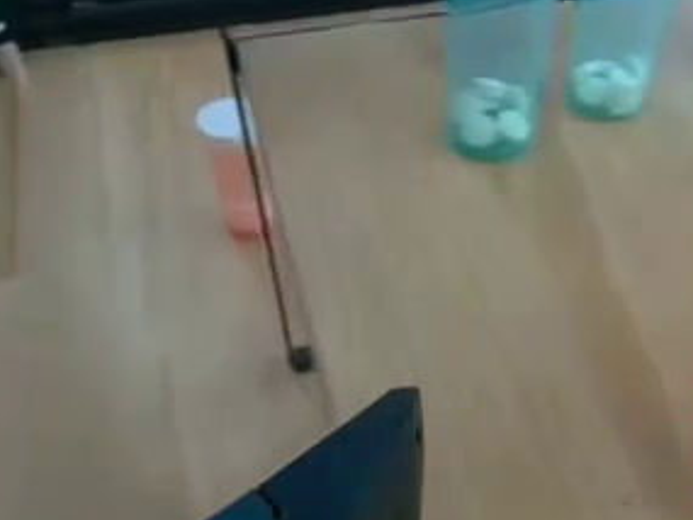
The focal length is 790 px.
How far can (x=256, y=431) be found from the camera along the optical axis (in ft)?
1.02

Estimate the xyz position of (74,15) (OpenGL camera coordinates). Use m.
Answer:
(-0.149, 0.137, -0.484)

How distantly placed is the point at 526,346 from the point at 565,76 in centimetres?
8.6

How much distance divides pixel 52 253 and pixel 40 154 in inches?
2.82

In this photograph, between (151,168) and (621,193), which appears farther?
(151,168)

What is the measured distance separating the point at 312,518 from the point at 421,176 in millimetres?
123

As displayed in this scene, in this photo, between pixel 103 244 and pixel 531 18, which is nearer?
pixel 531 18

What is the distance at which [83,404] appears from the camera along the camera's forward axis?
1.063 feet

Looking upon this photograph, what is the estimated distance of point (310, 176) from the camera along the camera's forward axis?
186mm

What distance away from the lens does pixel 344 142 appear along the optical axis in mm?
194

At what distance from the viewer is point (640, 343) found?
0.15 meters

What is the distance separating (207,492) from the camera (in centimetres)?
29.4

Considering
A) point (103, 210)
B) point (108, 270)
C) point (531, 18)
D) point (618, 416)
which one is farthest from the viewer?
point (103, 210)

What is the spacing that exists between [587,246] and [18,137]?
348 millimetres

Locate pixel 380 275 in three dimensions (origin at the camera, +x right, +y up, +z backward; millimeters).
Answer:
(8, -3, -164)

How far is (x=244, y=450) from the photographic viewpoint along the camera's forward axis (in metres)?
0.30

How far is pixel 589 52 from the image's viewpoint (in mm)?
188

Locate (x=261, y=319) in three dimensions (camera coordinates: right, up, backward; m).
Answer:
(-0.034, -0.025, -0.347)

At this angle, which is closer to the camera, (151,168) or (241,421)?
(241,421)

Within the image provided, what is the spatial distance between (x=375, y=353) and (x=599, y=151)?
8.1 cm

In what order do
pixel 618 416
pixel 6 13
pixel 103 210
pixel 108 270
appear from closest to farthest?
pixel 618 416
pixel 108 270
pixel 103 210
pixel 6 13

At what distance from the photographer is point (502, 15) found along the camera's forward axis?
162 mm

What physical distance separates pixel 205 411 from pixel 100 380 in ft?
0.15
